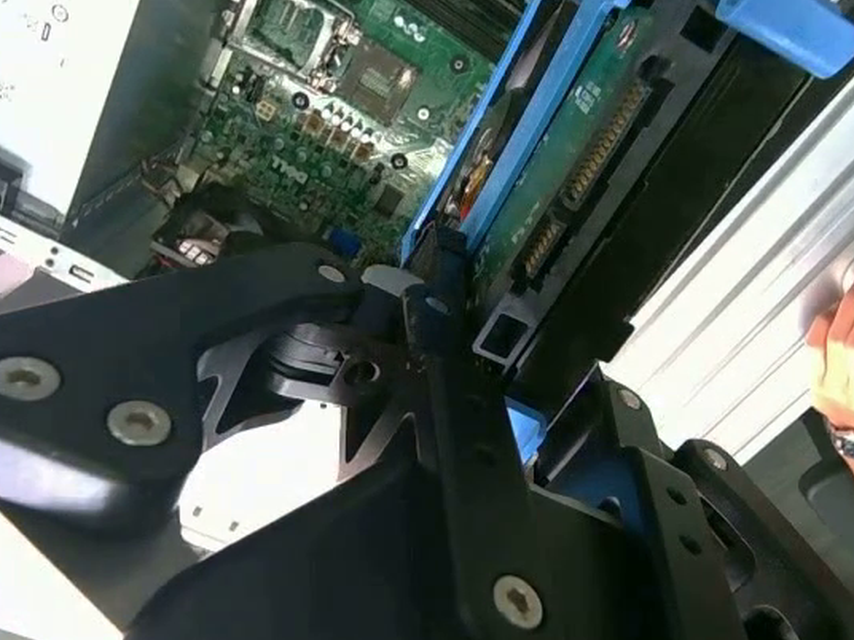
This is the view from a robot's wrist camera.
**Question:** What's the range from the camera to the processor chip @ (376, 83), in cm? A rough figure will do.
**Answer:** 40 centimetres

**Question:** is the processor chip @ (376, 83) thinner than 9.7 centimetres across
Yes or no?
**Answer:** yes

